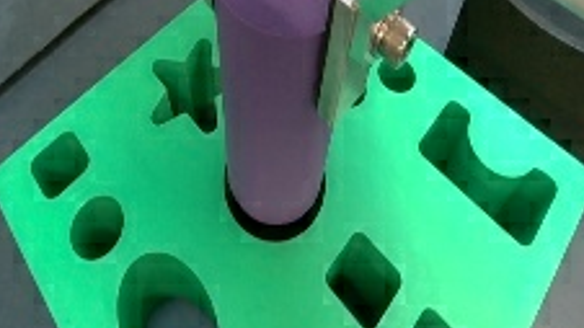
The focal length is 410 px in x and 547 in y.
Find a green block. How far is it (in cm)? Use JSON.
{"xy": [401, 316], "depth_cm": 17.9}
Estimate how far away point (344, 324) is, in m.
0.179
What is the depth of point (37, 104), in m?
0.306
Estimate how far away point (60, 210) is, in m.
0.208
